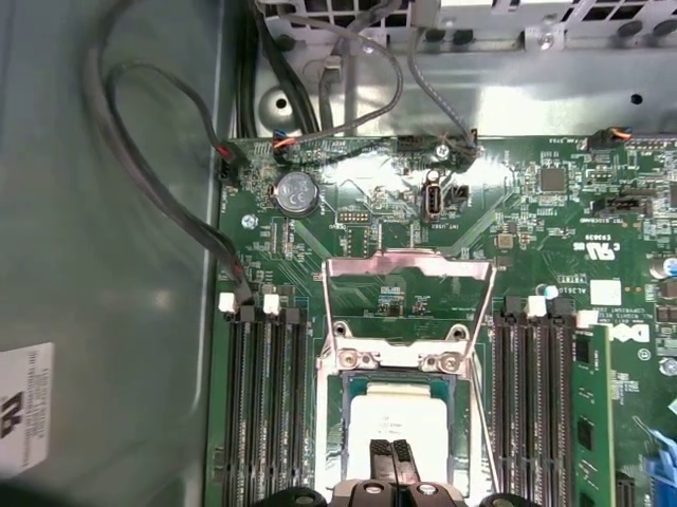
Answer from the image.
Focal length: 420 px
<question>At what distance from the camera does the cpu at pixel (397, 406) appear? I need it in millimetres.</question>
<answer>186 mm.</answer>
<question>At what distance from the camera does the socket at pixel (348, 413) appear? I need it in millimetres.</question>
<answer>191 mm.</answer>
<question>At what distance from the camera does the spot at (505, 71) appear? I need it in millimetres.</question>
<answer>221 mm.</answer>
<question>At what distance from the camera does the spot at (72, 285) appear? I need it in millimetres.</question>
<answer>115 mm.</answer>
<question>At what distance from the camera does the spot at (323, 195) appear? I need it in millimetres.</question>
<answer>208 mm.</answer>
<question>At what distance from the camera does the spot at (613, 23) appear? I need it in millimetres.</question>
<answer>211 mm.</answer>
